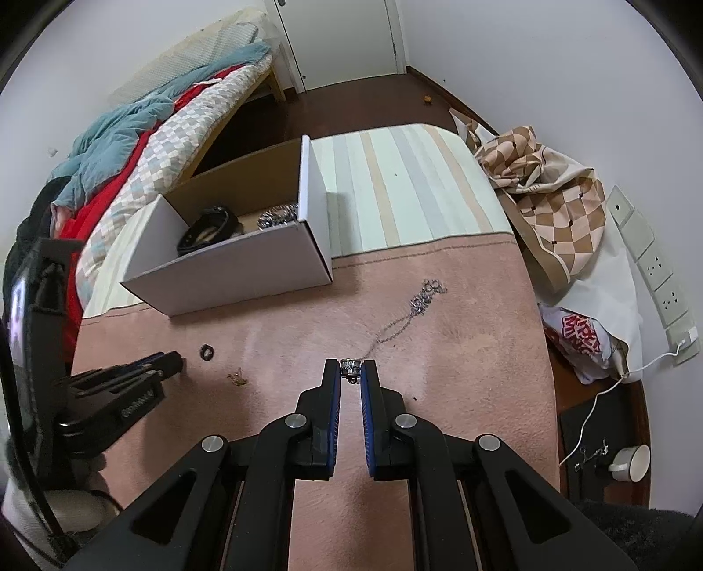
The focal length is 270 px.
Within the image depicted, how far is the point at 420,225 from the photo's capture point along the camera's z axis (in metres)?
0.22

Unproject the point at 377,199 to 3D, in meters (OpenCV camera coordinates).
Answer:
(0.027, -0.095, 0.248)

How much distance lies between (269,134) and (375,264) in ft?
5.18

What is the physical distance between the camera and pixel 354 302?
199 mm

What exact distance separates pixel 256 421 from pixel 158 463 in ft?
0.38

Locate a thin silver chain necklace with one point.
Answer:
(395,327)

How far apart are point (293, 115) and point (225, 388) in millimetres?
1816

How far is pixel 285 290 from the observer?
0.21 metres

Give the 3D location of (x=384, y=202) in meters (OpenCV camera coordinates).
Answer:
(0.032, -0.090, 0.244)

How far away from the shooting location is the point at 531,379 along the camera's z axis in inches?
5.74

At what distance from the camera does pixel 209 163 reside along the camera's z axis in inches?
52.97

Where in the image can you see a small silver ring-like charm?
(350, 368)

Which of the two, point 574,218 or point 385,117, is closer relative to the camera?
point 574,218

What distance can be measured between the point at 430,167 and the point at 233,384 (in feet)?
0.92

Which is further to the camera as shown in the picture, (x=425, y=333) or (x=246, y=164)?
(x=246, y=164)

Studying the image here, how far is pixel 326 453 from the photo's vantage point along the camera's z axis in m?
0.06

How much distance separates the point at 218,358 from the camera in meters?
0.20

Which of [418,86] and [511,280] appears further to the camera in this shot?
[418,86]

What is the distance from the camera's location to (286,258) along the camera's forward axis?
0.18m
